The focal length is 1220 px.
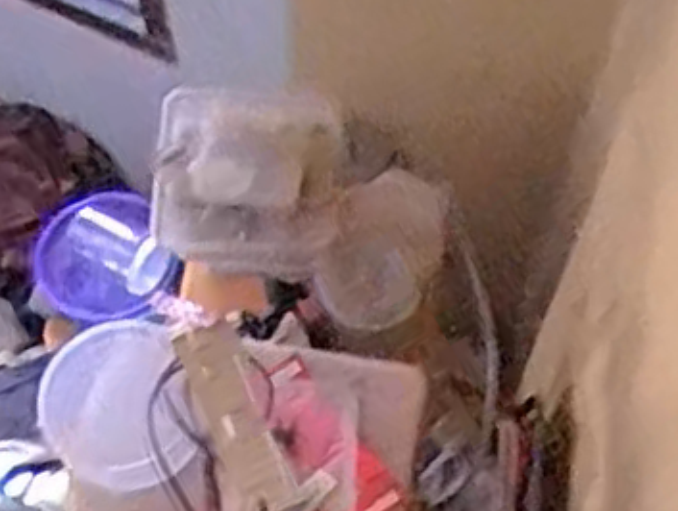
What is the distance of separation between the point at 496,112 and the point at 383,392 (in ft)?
2.59

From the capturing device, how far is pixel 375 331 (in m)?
1.40

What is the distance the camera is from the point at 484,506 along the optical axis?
1701mm

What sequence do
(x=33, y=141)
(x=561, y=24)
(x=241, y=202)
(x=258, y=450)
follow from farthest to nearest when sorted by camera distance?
1. (x=33, y=141)
2. (x=561, y=24)
3. (x=241, y=202)
4. (x=258, y=450)

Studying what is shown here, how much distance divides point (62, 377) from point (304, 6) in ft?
2.84

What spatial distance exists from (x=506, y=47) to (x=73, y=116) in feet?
3.55

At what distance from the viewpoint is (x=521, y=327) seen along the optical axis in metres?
2.14

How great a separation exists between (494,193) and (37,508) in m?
0.93

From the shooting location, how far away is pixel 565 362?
184.0 centimetres

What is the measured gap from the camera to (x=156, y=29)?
2.12m

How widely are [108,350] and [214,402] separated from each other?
0.366 ft

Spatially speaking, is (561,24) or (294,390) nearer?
(294,390)

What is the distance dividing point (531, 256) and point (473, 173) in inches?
7.42

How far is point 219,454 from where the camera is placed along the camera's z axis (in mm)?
1120

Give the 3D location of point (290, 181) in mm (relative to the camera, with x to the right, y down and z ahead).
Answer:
(-52, -81, 1341)

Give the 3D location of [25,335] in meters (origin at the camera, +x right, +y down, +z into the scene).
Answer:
(-0.616, 0.157, 2.439)

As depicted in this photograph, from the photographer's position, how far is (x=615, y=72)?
1604mm

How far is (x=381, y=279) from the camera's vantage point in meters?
1.39

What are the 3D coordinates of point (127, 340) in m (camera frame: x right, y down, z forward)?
(-0.193, 0.078, 1.131)

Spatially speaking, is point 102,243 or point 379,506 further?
point 102,243

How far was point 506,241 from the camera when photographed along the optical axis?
6.632 ft

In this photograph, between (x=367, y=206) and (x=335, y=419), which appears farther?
(x=367, y=206)

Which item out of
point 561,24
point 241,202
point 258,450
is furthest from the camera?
point 561,24
